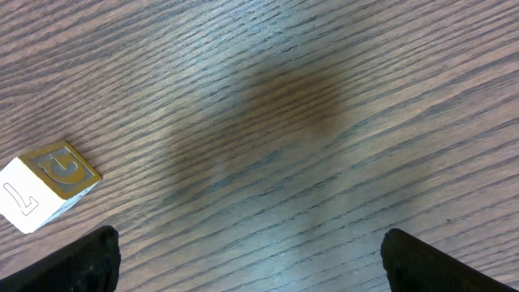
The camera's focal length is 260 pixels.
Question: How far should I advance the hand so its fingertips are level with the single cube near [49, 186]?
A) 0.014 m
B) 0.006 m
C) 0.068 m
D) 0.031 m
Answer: D) 0.031 m

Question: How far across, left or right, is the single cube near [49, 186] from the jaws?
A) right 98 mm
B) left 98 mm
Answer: B) left 98 mm

